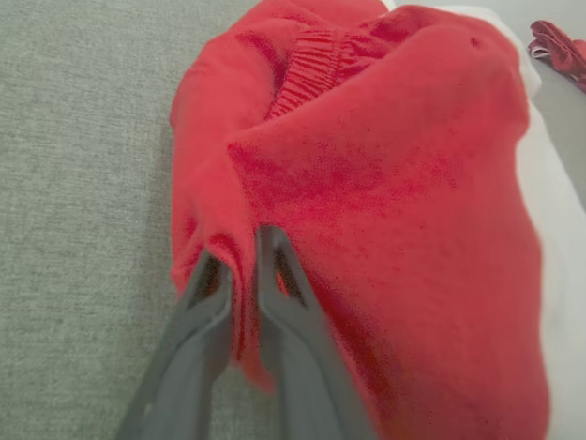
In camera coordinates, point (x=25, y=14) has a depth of 0.20 meters.
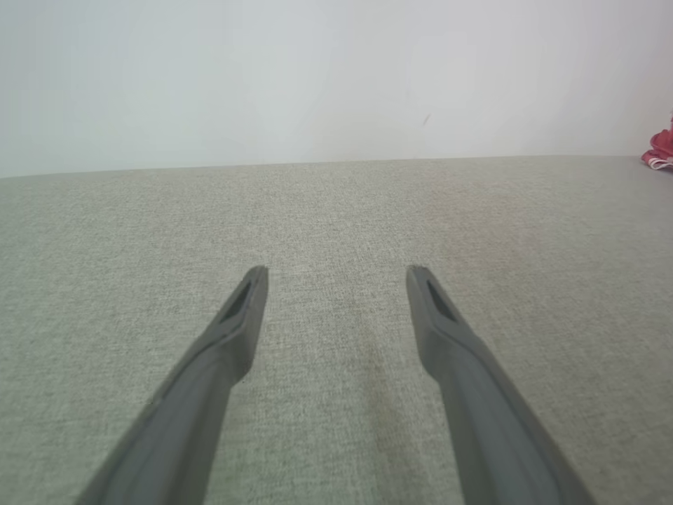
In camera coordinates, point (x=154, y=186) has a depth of 0.28 meters.
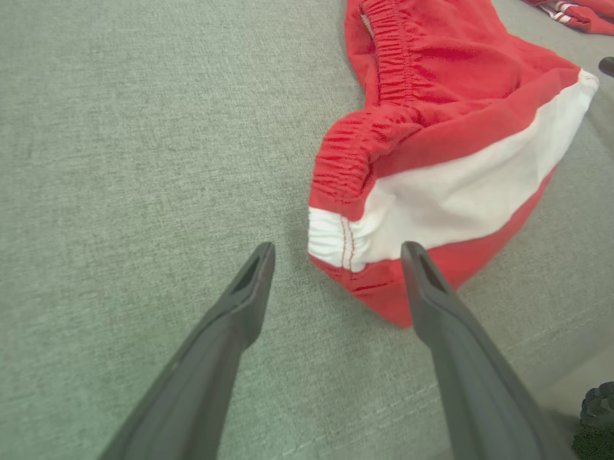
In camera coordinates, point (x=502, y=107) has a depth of 0.14 meters.
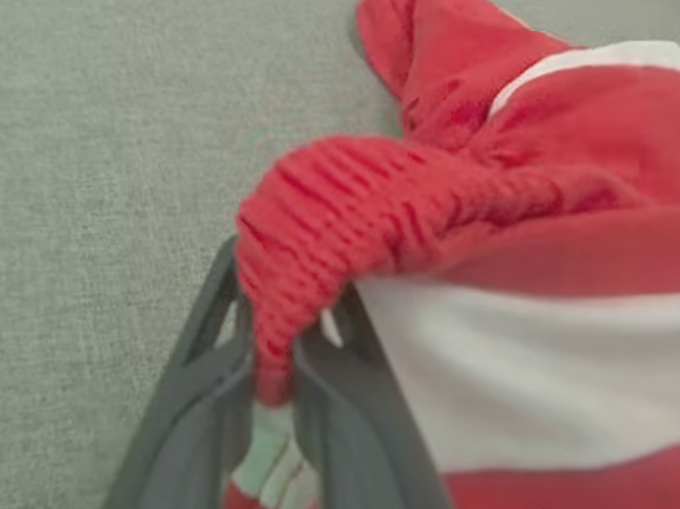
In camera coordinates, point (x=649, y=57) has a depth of 0.26 meters.
